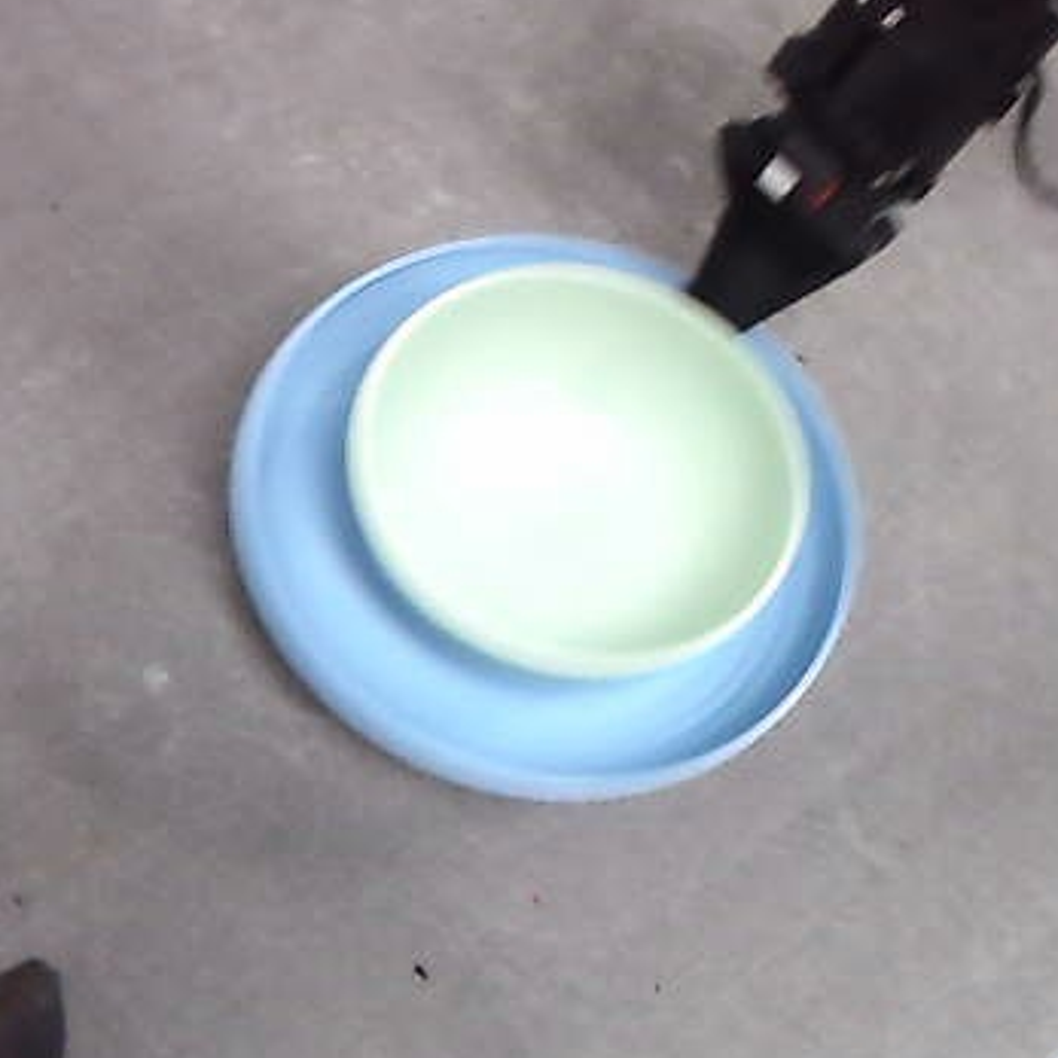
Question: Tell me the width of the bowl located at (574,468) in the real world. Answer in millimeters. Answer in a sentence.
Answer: In reality, the bowl located at (574,468) is 148 millimeters wide.

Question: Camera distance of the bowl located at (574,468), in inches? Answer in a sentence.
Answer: Looking through the camera, the bowl located at (574,468) is about 19 inches away.

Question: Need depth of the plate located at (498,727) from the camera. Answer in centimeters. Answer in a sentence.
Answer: The estimated depth of the plate located at (498,727) from the camera is 44 centimeters.

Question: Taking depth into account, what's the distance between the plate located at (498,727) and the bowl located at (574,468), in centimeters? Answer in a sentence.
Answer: Between the plate located at (498,727) and the bowl located at (574,468), the distance is 10 centimeters.

